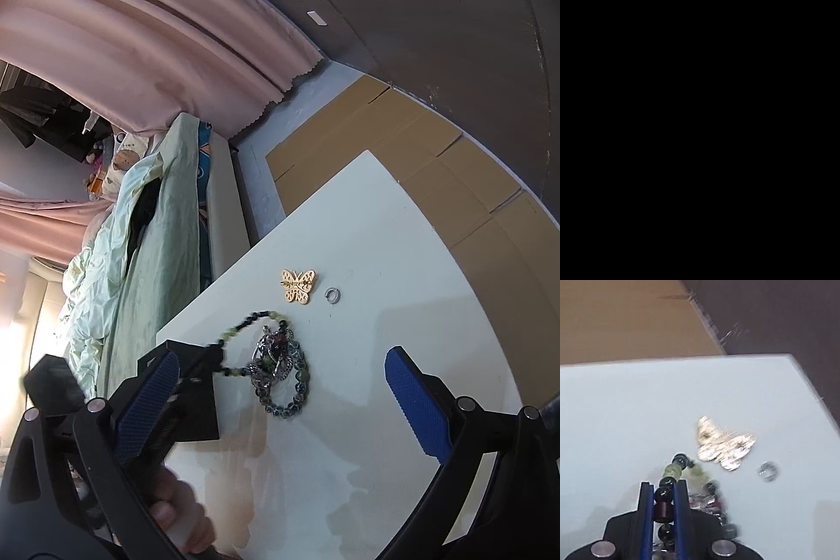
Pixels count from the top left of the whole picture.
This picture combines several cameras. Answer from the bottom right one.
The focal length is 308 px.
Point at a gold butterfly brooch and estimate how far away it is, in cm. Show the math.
Pixel: (724, 445)
Opposite edges: (697, 435), (745, 456)
Size in pixels = √((745 - 697)² + (456 - 435)²) = 52 px
Actual size ≈ 3.7 cm
Distance from the camera = focal length · actual size / size in pixels = 308 · 3.7 / 52 = 21.9 cm
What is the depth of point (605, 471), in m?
0.179
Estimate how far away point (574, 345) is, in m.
0.864
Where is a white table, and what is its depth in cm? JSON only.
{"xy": [574, 428], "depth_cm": 19.1}
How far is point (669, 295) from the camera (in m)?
1.145
